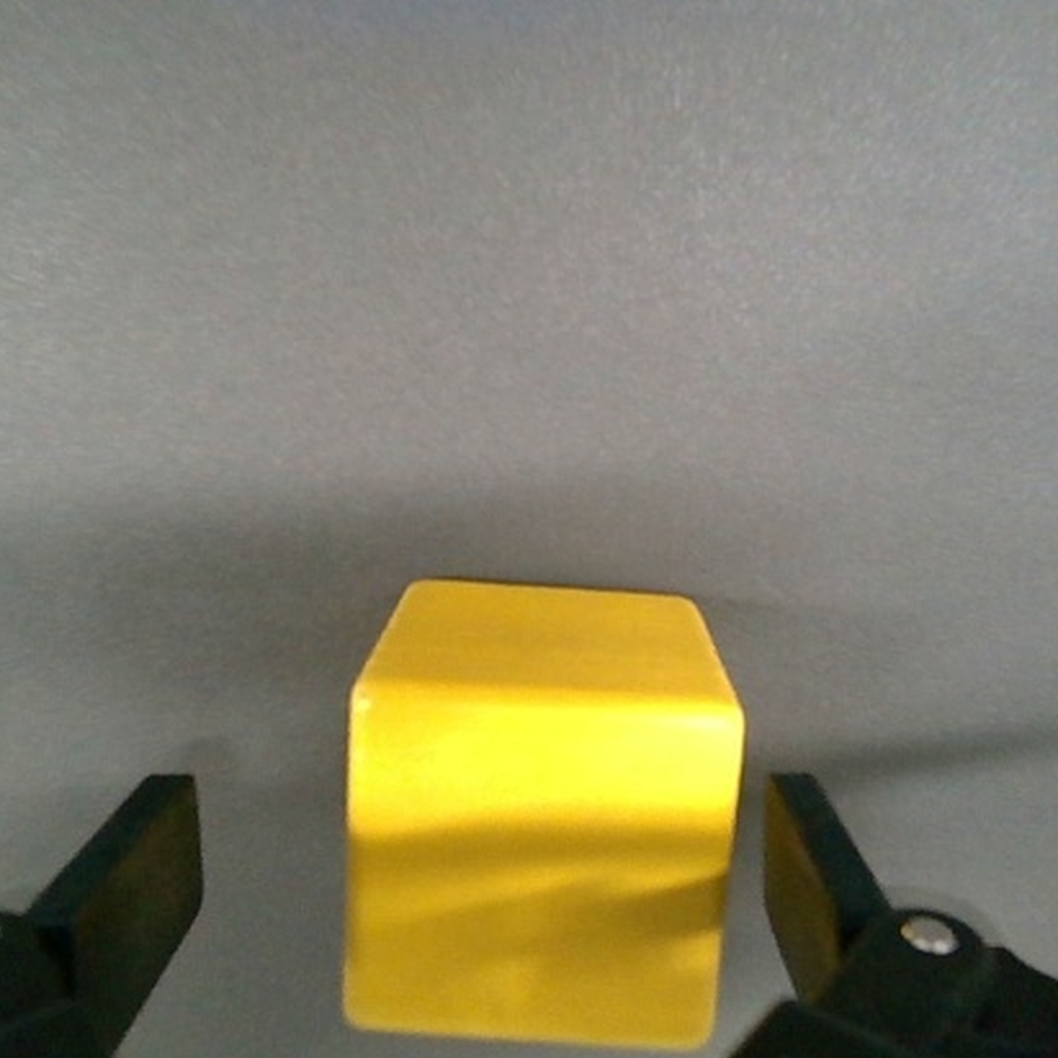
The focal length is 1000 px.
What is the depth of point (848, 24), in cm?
15.7
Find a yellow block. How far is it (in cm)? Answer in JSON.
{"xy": [547, 737], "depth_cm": 11.9}
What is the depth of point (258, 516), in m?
0.170
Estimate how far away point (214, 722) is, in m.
0.175
